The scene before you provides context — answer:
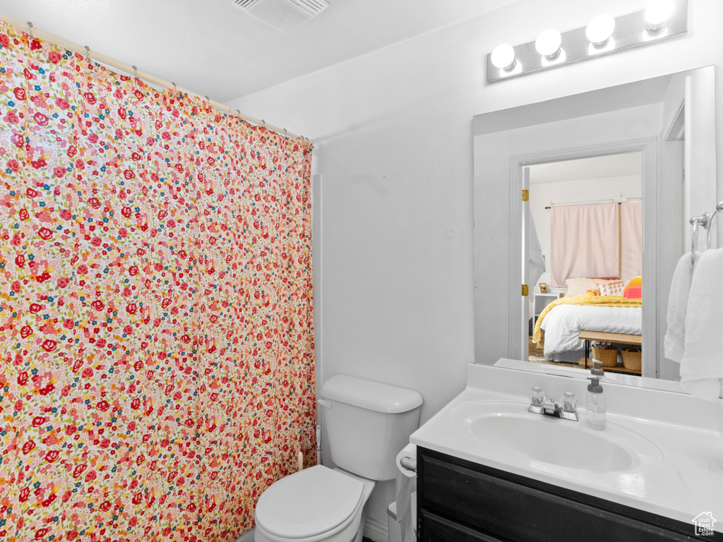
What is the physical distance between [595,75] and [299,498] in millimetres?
1916

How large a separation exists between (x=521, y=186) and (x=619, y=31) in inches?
22.8

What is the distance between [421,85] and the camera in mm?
1743

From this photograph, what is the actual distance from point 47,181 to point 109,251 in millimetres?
258

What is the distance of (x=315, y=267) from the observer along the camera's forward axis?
2105 millimetres

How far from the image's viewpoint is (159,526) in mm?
1430

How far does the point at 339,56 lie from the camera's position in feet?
6.32

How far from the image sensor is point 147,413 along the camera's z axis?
139cm

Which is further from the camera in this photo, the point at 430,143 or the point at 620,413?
the point at 430,143

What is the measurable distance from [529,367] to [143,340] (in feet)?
4.61

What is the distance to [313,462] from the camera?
7.03 ft

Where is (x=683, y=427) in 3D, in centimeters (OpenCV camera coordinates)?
(102, 49, 125)

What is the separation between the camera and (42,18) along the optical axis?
164cm

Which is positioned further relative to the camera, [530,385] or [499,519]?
[530,385]

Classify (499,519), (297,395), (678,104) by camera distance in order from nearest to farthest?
(499,519), (678,104), (297,395)

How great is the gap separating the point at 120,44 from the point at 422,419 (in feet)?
7.24

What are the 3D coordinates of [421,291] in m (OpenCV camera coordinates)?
(0.27, 0.09, 1.76)

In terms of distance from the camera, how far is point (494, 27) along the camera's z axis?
156cm

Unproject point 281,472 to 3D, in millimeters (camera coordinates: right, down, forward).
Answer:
(-391, 985, 1941)

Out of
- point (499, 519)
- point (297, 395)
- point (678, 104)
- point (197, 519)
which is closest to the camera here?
point (499, 519)

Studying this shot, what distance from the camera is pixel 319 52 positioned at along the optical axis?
190 centimetres

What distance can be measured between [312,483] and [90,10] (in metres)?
2.12

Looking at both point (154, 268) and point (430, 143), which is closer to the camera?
point (154, 268)
